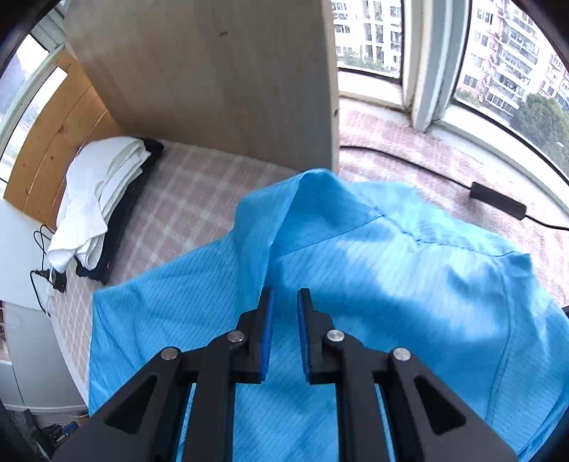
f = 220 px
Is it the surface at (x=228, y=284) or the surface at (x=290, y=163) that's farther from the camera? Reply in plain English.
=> That would be the surface at (x=290, y=163).
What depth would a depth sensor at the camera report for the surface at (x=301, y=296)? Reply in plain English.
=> The depth is 11.2 centimetres.
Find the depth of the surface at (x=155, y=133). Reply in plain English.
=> Close to 28.2 centimetres.
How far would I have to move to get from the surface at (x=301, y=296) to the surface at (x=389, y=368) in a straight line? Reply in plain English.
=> Roughly 6.0 centimetres in a straight line.
